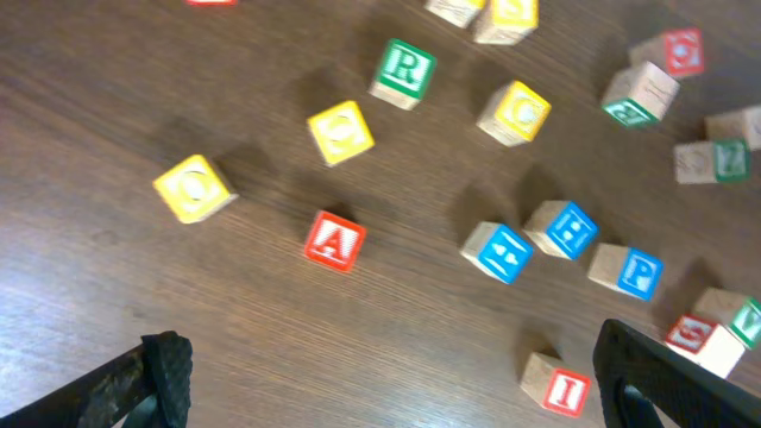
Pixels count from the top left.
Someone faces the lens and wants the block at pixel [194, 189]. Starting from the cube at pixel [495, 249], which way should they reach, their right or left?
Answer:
Right
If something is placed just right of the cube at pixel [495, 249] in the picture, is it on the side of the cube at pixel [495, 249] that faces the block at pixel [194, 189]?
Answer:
No
